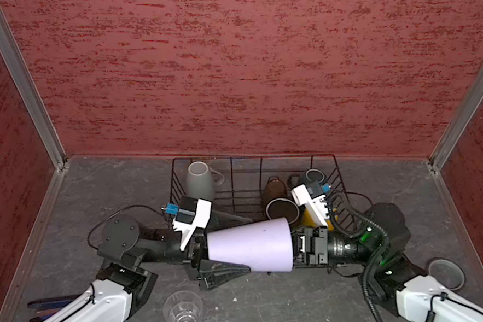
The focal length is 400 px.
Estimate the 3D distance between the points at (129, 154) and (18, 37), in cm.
43.7
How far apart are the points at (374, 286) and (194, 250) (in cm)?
29.2
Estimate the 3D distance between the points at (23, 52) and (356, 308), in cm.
103.5
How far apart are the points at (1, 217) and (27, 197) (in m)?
0.14
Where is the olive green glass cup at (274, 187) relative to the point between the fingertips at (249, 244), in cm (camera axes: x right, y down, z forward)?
8.4, -10.2, 39.6
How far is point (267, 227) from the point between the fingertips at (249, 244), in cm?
4.4
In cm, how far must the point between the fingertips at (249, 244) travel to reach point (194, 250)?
9.1
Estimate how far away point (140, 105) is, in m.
1.12
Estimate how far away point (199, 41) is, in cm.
96.6
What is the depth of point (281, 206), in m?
0.97
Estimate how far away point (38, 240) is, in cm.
107.4
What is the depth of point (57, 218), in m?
1.10
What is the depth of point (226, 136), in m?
1.22
